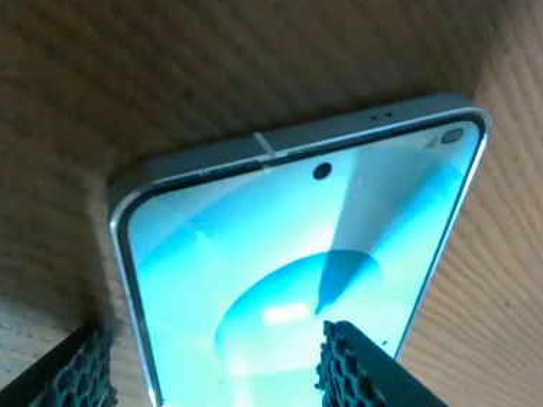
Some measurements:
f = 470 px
[request] Which is the far one, the spot at pixel (226,403) or the spot at pixel (91,274)?
[reply] spot at pixel (226,403)
[request] the spot at pixel (308,328) further than 6 cm from cam
Answer yes or no.
[reply] Yes
[request] Camera distance of the spot at pixel (405,182), in centimeters? A rough figure will do. Digits only.
[reply] 9
[request] At what distance from the camera does the spot at pixel (428,191) appear, in centimeters? A rough figure will do. Digits only.
[reply] 10
[request] Along the viewing direction, how far away is the spot at pixel (454,104), in centimeters? A rough figure will do. Digits only.
[reply] 9
[request] Give me the direct distance from the spot at pixel (91,274) to the spot at pixel (428,191). Use centimeters. A rough figure will do. Digits only.
[reply] 7
